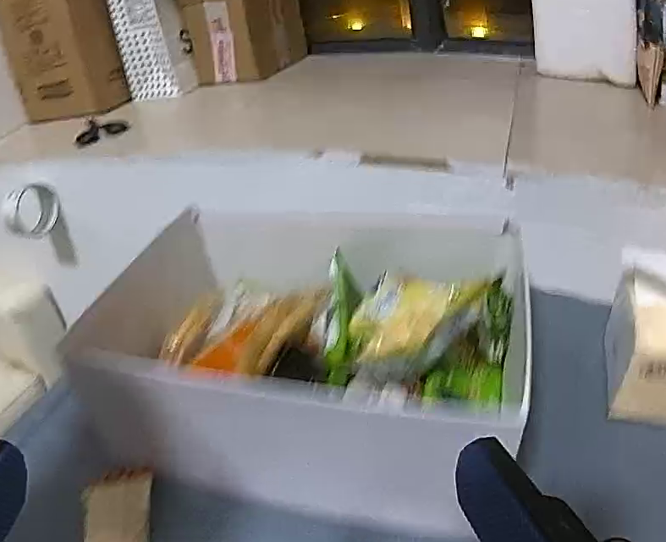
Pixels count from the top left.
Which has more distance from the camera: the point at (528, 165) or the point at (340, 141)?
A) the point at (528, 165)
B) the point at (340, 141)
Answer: B
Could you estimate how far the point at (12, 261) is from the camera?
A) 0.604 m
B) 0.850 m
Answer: B
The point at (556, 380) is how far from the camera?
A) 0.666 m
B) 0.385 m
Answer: B
